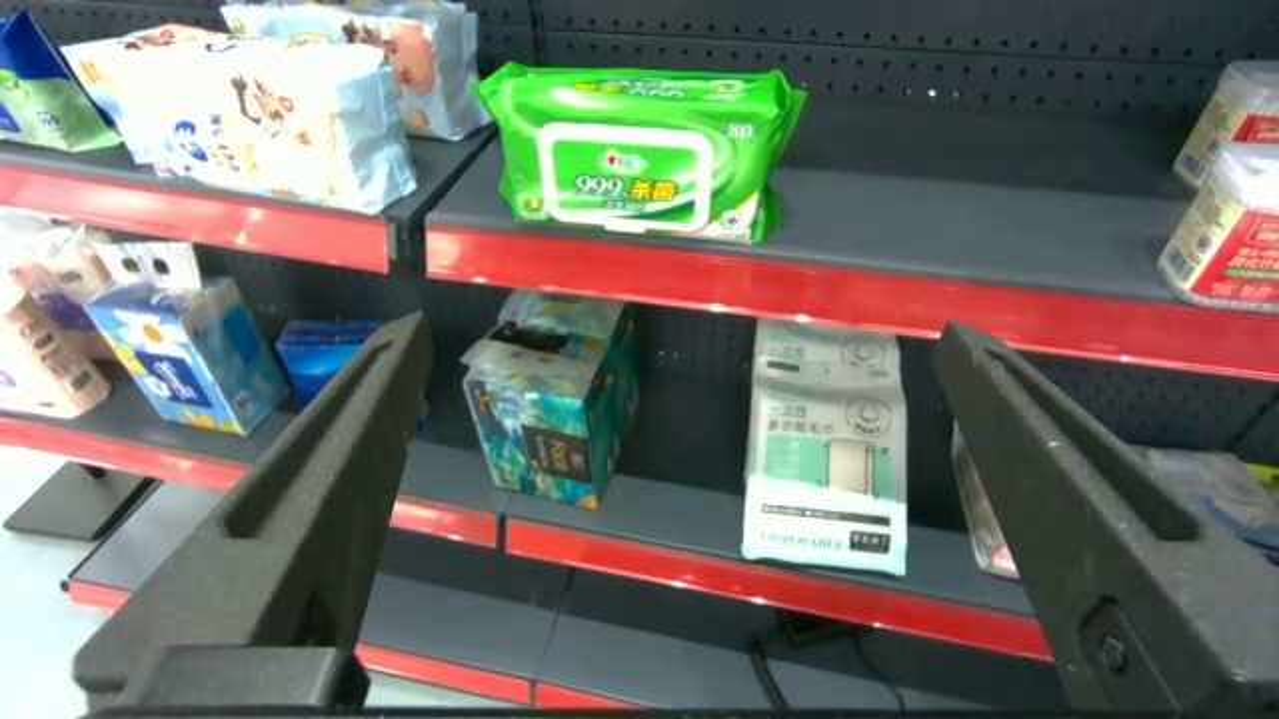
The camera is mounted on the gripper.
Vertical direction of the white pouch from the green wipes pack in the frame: down
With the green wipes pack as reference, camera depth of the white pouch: farther.
